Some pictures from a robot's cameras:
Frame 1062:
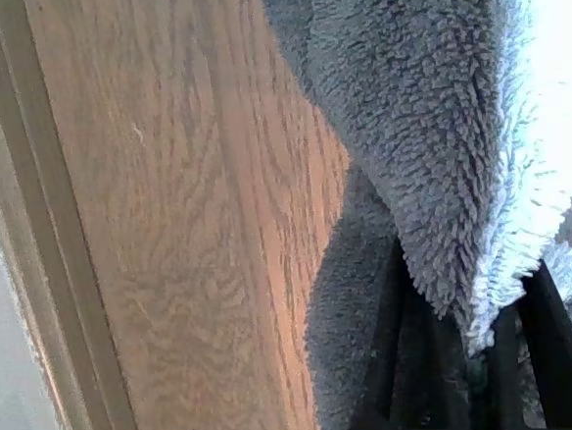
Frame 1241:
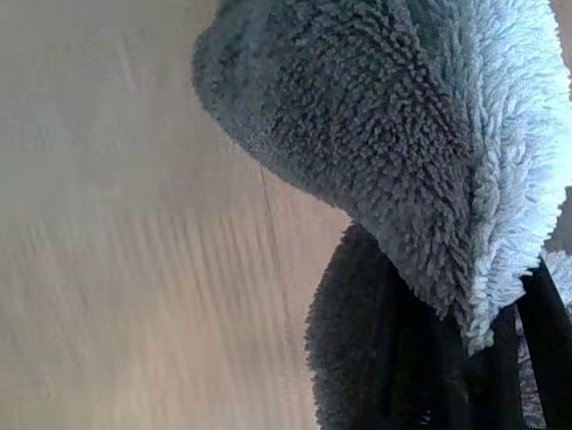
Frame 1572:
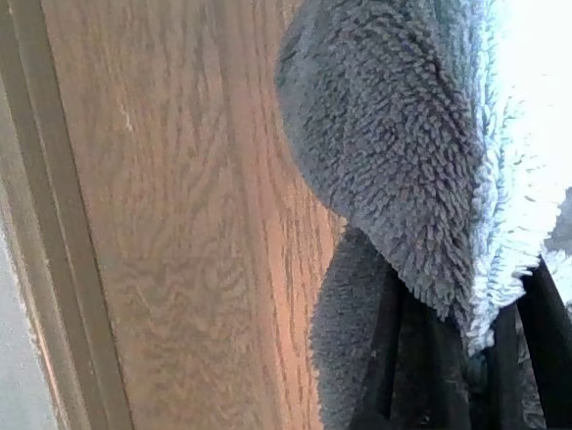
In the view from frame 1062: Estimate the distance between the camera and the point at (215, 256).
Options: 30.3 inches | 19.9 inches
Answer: 19.9 inches
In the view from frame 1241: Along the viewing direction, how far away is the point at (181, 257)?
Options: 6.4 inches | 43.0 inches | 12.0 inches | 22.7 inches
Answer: 12.0 inches
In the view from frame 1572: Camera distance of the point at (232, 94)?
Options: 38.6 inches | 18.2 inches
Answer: 18.2 inches
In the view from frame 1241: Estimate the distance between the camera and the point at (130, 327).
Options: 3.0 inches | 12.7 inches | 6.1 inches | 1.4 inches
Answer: 12.7 inches
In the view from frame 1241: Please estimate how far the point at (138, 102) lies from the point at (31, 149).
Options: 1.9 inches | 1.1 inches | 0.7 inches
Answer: 1.9 inches
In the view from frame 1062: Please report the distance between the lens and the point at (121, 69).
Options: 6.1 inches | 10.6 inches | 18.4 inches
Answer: 18.4 inches
